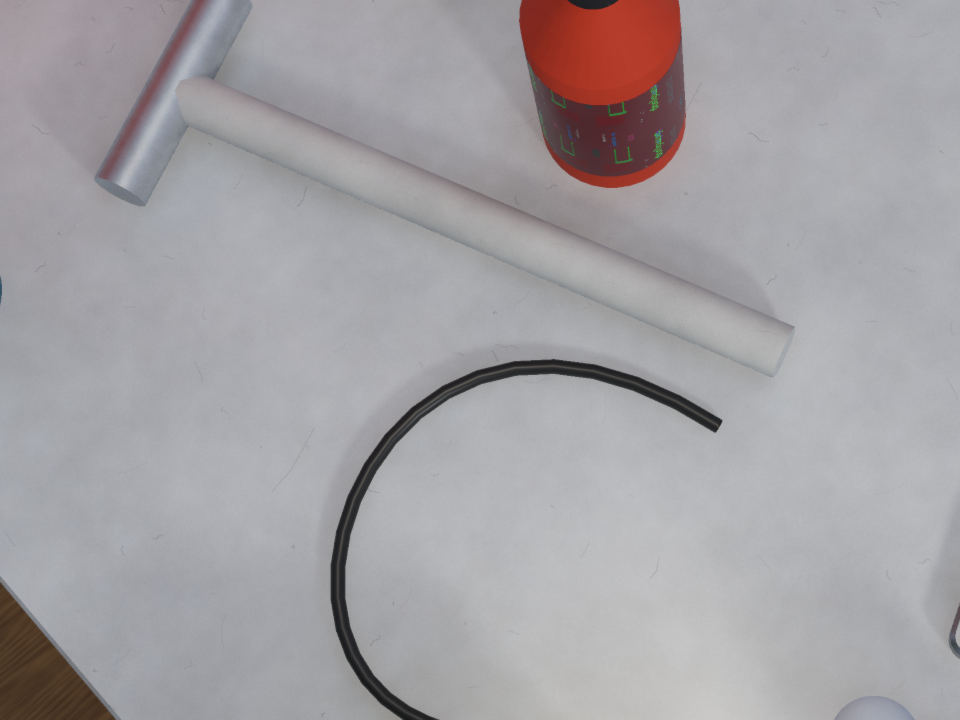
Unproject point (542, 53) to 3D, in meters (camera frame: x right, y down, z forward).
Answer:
(0.026, -0.127, 0.953)

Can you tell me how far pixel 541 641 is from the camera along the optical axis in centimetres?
100.9

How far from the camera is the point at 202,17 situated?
1081 mm

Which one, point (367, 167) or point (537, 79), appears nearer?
point (537, 79)

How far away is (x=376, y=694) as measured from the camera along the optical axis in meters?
1.00

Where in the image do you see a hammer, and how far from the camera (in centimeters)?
(407, 193), 104.7 centimeters

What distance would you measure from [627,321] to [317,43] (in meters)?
0.20

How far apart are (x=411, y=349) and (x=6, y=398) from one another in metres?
0.19

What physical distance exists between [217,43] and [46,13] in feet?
0.32

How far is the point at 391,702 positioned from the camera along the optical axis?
1.00 meters

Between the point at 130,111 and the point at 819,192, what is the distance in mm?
322

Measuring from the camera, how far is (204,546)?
3.403 ft

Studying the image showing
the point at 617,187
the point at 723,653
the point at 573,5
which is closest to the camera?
the point at 573,5

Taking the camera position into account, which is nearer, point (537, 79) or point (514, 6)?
point (537, 79)

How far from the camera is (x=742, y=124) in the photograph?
1.07 m

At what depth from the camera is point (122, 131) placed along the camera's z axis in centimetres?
107.3

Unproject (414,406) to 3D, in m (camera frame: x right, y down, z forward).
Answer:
(-0.030, 0.021, 1.039)

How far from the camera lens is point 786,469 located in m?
1.02
